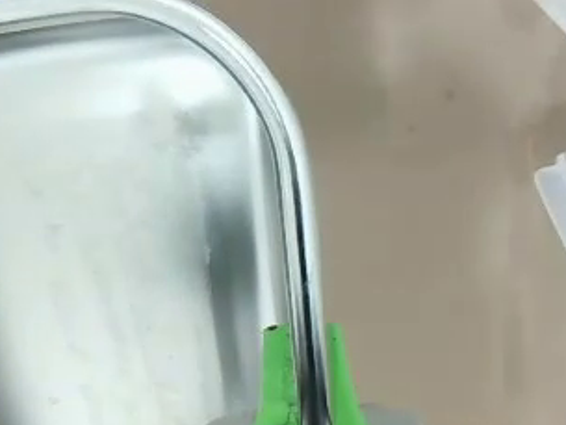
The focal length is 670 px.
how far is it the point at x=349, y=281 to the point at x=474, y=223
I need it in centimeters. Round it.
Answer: 7
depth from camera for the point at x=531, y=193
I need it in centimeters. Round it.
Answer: 34
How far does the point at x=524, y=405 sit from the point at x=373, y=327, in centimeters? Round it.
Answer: 11
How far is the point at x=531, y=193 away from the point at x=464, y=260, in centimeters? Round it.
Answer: 5
